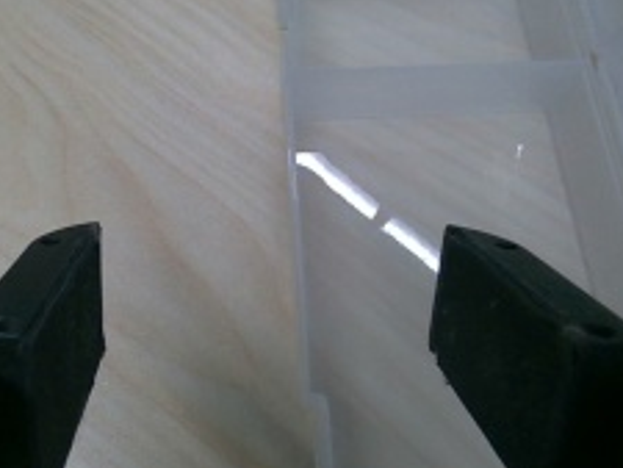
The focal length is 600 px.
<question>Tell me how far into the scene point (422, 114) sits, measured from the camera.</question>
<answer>Close to 0.165 m.</answer>
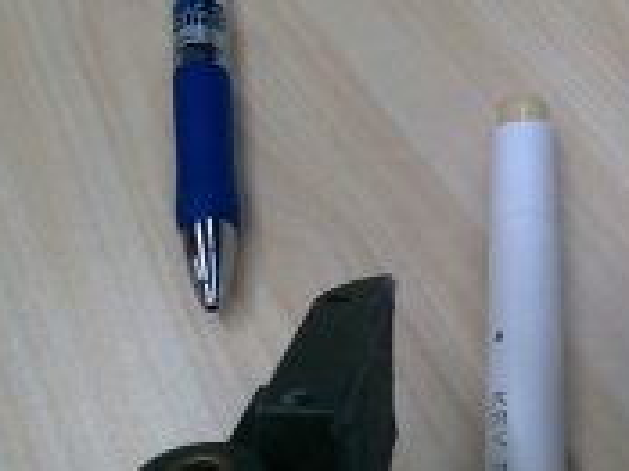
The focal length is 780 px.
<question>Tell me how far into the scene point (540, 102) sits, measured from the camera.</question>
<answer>Close to 0.148 m.</answer>
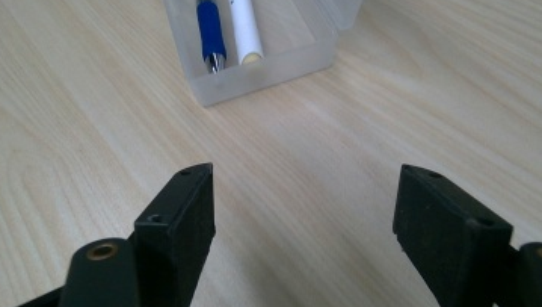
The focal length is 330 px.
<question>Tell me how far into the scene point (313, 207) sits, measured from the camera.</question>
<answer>Close to 0.131 m.</answer>
